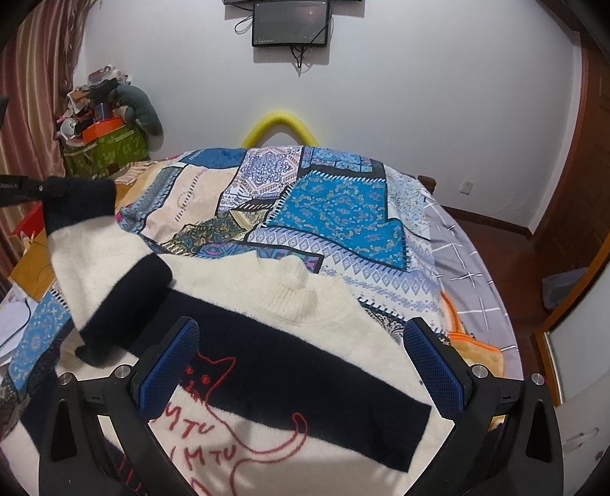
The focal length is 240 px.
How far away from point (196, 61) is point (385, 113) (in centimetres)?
117.0

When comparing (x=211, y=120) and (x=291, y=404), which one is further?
(x=211, y=120)

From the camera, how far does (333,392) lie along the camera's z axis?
0.663 ft

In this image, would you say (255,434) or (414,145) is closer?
(255,434)

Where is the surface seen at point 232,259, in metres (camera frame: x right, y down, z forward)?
(-0.093, 0.014, 0.302)

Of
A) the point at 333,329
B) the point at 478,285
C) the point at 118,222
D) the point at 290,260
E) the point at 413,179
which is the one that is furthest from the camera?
the point at 413,179

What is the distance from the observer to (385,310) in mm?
300

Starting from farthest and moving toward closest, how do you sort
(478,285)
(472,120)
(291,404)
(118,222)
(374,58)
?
(472,120), (374,58), (118,222), (478,285), (291,404)

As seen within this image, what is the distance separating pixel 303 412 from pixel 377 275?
242 millimetres

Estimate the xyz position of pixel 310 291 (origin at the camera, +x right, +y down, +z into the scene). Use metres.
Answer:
(0.006, 0.049, 0.266)

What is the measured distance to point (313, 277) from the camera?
0.292 m

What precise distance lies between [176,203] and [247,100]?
99.1 cm

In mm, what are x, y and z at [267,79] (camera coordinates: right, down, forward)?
(-204, -950, 1110)

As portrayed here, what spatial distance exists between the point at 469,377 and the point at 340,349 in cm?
18.7

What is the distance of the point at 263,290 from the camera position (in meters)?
0.263

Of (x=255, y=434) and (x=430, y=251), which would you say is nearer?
(x=255, y=434)

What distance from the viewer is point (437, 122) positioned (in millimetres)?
1141

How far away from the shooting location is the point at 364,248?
1.342 ft

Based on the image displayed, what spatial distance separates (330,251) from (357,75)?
1195 mm

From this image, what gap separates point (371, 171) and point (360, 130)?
0.861 metres

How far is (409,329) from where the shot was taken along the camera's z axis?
10.3 centimetres

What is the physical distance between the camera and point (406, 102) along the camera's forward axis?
110.4cm

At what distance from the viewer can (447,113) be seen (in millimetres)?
1085
